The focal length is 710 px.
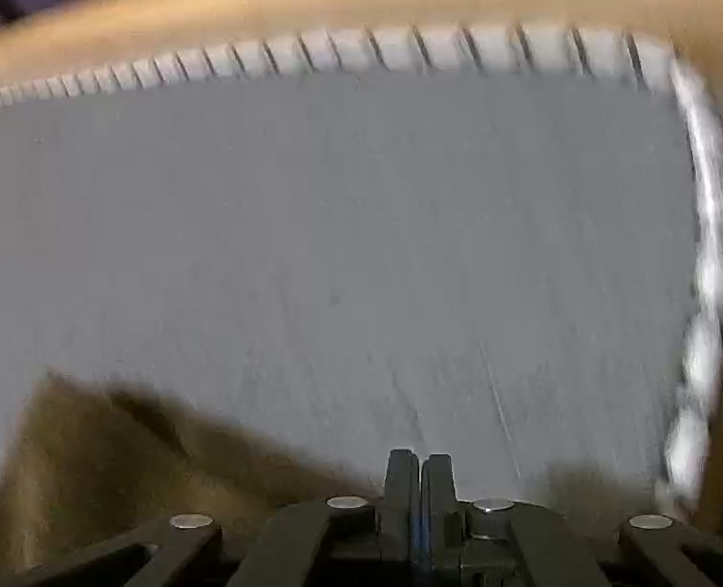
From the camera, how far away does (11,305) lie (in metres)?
0.459

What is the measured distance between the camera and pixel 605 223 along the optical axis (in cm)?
26.4

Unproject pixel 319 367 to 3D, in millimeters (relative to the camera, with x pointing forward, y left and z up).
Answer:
(292, 17, -30)

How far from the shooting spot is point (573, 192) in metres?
0.282

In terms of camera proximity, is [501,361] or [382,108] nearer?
[501,361]

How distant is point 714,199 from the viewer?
0.236 m

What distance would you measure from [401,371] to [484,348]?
34 mm

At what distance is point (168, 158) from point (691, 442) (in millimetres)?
376

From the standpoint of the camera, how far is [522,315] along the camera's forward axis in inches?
10.16

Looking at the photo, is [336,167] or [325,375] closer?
[325,375]

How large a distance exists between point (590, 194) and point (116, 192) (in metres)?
0.328

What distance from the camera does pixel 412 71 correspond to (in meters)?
0.389

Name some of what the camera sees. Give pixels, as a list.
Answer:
- pants (95,482)

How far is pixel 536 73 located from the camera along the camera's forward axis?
338 mm

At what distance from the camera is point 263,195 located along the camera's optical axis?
383 mm

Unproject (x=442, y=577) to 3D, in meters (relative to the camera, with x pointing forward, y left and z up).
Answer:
(0.088, -0.010, -0.038)

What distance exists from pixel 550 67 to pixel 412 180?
0.303 feet

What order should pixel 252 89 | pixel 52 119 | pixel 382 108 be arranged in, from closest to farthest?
pixel 382 108
pixel 252 89
pixel 52 119
